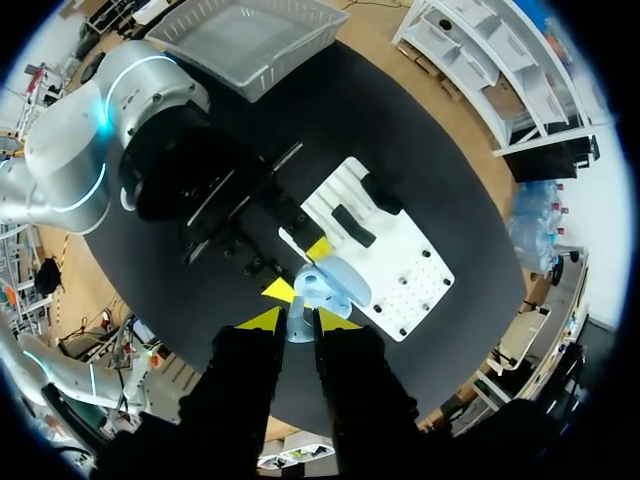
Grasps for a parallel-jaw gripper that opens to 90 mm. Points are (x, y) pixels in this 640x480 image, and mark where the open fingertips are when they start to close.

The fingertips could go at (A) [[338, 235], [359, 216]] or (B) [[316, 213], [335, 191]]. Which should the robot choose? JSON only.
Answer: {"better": "A", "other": "slips"}

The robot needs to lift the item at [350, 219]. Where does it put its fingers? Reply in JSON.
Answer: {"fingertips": [[339, 236], [358, 215]]}

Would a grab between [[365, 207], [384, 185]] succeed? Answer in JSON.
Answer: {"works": true}

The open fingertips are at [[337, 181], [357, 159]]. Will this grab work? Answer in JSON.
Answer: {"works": false, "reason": "misses"}

